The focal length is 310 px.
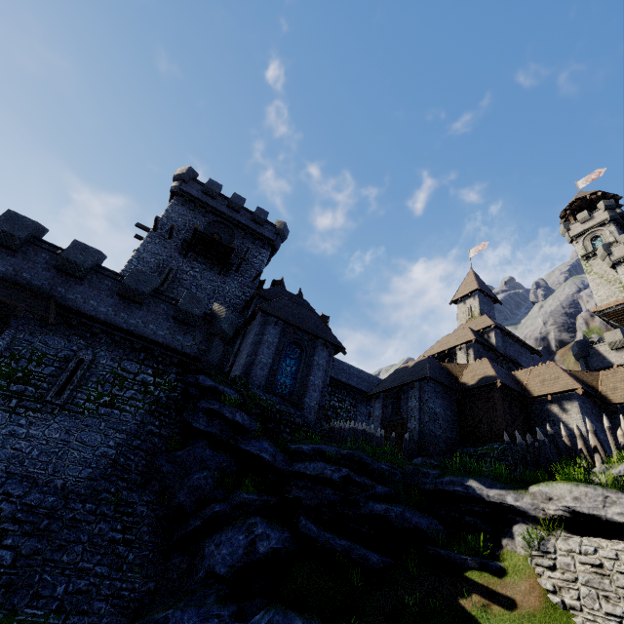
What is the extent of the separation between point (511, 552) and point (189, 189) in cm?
3228

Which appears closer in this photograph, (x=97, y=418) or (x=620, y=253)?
(x=97, y=418)

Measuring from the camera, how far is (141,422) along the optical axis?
15.2 meters

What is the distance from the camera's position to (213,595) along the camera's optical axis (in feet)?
36.7

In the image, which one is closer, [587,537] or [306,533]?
[587,537]

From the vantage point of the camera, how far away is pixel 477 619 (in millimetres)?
9617

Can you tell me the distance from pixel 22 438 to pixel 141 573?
7404mm

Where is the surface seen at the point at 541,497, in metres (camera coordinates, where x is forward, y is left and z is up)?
(11.11, -8.18, -6.61)

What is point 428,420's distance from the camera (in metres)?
20.4

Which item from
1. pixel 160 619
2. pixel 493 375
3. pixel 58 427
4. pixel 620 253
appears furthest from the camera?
pixel 620 253

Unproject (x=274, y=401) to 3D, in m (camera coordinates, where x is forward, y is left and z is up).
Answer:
(18.53, 2.23, -5.30)

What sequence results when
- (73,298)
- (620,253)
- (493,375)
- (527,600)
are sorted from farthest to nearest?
(620,253)
(493,375)
(73,298)
(527,600)

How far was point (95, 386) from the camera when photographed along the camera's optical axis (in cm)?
1491

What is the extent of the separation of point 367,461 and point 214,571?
7.29m

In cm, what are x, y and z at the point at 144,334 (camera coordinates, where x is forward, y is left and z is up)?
(1650, 884, -121)

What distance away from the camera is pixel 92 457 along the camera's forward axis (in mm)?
13797

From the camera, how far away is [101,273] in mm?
16703

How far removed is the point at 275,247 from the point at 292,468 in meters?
22.0

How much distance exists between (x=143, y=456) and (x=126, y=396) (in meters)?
3.02

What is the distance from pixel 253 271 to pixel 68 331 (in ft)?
52.3

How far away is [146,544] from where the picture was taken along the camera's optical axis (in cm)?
1300

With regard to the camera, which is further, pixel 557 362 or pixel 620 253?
pixel 557 362

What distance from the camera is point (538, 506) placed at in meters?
11.1
